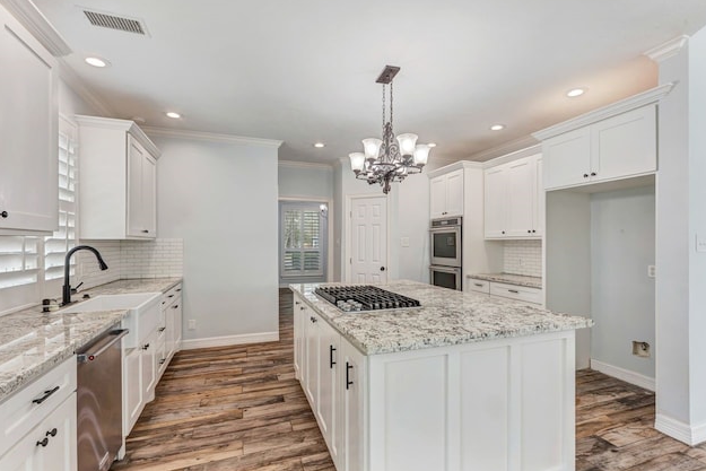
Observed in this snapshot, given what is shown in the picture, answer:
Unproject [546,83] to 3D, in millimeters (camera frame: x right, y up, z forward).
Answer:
(1633, 1289, 2813)

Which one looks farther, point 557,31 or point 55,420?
point 557,31

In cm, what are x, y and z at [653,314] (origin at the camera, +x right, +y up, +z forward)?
(271, -71, 300)

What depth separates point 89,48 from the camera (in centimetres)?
230

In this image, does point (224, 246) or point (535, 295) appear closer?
point (535, 295)

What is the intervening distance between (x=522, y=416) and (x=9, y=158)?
260 cm

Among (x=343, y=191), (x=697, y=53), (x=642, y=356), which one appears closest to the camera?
(x=697, y=53)

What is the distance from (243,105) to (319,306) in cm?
224

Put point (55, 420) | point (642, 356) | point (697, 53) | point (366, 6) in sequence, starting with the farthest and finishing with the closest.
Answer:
1. point (642, 356)
2. point (697, 53)
3. point (366, 6)
4. point (55, 420)

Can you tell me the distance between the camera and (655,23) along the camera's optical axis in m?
2.03

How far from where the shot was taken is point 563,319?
1.72 m

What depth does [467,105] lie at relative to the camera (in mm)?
3288

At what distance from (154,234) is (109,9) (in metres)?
2.39

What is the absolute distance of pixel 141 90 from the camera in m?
2.96

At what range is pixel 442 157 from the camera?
5.34 metres

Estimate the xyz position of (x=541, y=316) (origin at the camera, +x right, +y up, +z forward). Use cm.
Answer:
(99, -43, 175)

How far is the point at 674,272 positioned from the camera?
2.24 metres

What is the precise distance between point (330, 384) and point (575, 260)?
2885 millimetres

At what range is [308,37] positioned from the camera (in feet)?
7.16

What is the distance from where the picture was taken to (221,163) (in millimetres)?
4235

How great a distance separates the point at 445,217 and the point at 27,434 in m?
4.49

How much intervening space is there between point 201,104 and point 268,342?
292 cm

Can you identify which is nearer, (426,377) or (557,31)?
(426,377)
